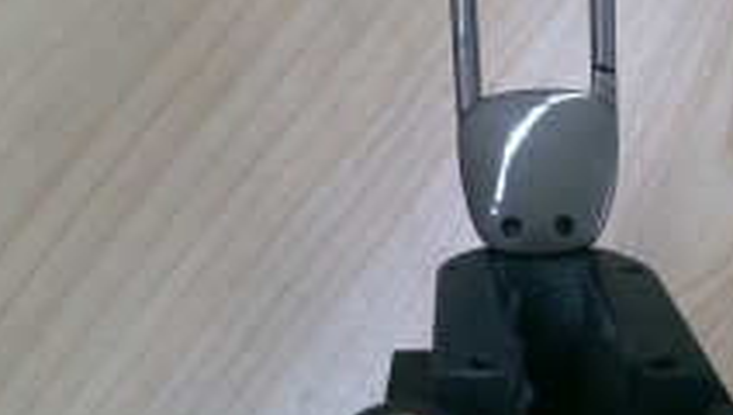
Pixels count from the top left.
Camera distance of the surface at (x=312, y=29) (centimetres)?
19.5
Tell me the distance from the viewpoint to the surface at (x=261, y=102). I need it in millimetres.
191
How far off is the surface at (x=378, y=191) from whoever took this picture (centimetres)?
17.8
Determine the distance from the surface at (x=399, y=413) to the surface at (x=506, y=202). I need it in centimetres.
3.9
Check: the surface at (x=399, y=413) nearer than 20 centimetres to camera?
yes
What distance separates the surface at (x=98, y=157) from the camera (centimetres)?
19.5
